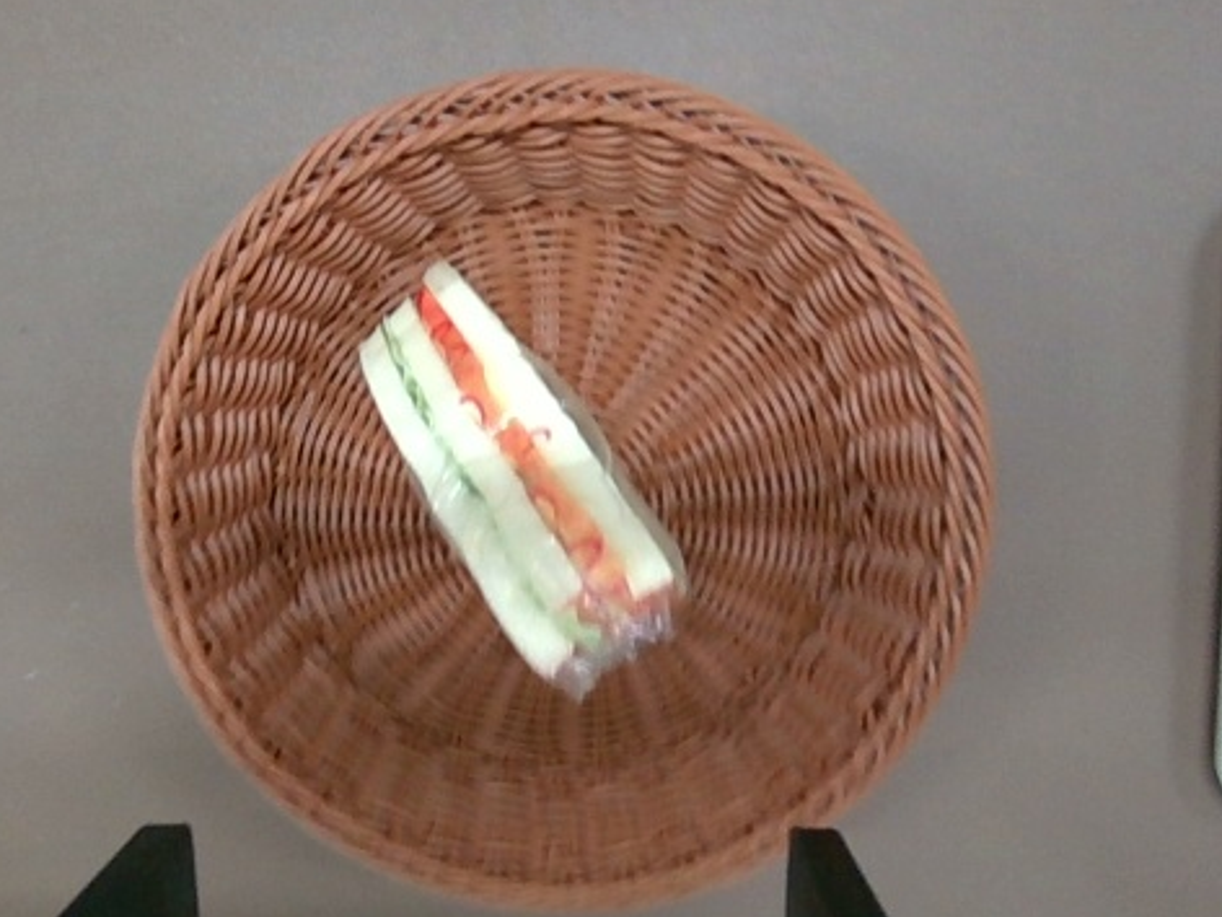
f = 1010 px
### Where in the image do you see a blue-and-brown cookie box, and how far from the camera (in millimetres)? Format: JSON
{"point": null, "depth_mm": null}

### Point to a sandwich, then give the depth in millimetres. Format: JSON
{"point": [513, 477], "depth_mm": 295}

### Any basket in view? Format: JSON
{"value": true}

